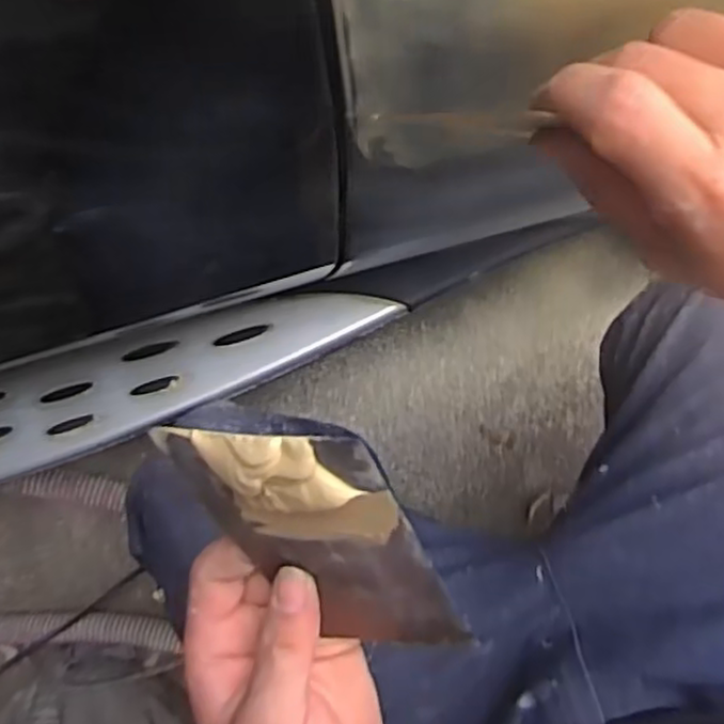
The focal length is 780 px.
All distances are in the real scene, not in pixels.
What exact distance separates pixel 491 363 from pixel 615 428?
0.32 metres

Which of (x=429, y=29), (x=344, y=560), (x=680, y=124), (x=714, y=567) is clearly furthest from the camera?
(x=714, y=567)

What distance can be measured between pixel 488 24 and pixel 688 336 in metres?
0.40

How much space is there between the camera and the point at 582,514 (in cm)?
54.8

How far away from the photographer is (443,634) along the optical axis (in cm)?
30.5

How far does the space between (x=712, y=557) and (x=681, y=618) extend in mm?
47

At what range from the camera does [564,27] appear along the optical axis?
0.25 metres

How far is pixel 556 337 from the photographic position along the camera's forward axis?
88.9 centimetres

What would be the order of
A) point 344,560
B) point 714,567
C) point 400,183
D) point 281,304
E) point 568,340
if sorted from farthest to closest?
point 568,340 > point 281,304 > point 714,567 > point 400,183 > point 344,560

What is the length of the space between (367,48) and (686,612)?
42.1cm

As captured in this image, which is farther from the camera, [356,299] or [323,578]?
[356,299]

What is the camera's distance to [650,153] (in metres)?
0.21

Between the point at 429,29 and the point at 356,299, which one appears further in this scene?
the point at 356,299

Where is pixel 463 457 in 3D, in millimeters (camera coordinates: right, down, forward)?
(116, 109, 883)

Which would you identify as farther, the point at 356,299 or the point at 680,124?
the point at 356,299

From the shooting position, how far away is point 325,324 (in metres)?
0.63

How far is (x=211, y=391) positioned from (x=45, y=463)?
0.14 m

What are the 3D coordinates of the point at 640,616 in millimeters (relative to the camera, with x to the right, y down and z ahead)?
(180, 165, 502)

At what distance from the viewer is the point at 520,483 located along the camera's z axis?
86.8 cm

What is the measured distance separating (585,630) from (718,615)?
0.08m

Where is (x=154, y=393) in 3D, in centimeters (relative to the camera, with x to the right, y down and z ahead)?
(-16.9, 2.6, 63.3)

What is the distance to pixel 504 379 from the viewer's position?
2.933 ft

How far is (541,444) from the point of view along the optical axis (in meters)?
0.88
